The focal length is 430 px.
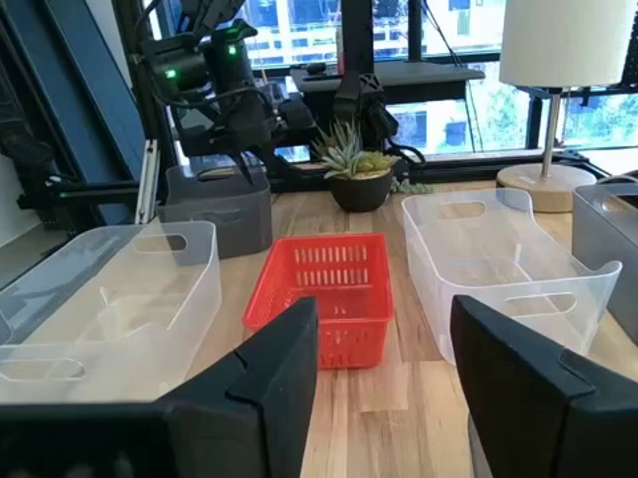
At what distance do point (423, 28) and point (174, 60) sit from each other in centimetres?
118.5

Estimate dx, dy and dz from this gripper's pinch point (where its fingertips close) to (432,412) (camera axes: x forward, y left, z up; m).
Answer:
(0.195, -0.063, -0.105)

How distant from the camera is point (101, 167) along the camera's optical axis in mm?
2342

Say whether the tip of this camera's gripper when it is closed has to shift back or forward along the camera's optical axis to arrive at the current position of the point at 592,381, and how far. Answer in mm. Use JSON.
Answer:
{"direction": "back", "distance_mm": 47}

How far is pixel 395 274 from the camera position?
48.2cm

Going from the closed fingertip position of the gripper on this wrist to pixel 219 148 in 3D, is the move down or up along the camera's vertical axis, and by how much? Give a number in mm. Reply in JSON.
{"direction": "up", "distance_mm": 138}

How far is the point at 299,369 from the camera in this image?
0.259 ft

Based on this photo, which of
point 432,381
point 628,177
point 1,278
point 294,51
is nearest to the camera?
point 432,381

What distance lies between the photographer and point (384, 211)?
25.57 inches

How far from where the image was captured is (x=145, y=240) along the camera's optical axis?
1.711 ft

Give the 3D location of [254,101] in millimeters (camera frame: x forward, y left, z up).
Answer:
(541, 78, 170)

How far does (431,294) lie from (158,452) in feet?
1.111

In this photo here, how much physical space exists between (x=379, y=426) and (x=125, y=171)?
242.8cm

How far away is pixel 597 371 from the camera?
65mm

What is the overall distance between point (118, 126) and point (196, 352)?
229.6 cm

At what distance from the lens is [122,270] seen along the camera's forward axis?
506mm

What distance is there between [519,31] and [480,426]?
1.931 feet

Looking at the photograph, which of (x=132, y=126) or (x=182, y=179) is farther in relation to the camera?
(x=132, y=126)

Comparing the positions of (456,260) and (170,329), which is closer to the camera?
(170,329)

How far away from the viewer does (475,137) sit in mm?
3236

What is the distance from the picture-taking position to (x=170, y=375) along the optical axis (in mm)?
348

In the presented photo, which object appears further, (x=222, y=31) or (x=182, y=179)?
(x=182, y=179)

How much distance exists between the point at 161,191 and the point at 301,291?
0.425 metres

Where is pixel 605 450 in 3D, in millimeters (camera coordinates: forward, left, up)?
(51, -36, -26)

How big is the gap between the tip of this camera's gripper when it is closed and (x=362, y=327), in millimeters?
217

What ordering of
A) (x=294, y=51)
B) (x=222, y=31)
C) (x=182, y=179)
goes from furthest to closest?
(x=294, y=51), (x=182, y=179), (x=222, y=31)

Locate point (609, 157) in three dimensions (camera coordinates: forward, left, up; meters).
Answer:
(3.289, -2.317, 0.653)
